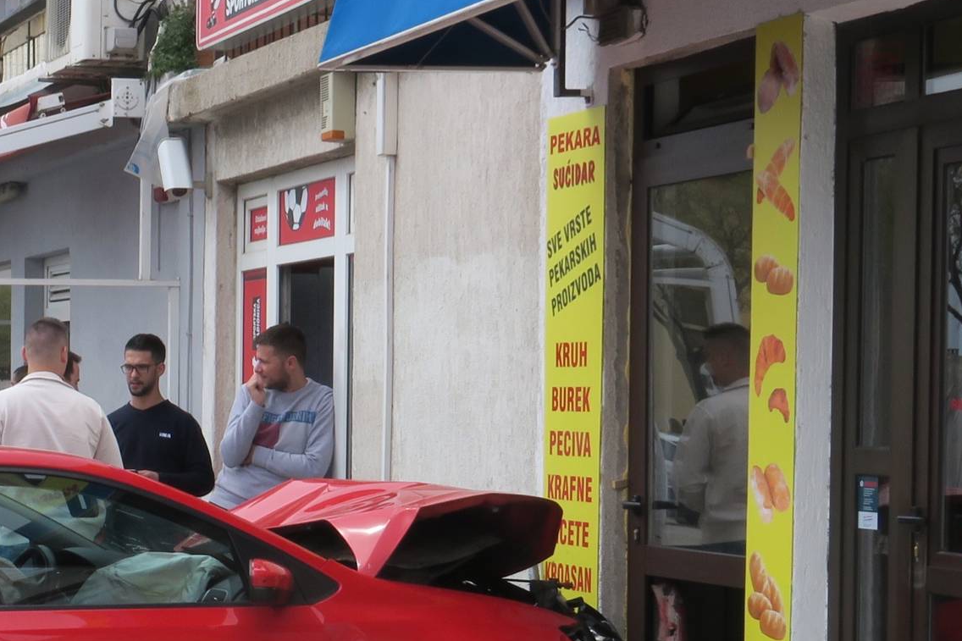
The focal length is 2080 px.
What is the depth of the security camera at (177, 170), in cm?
1290.6
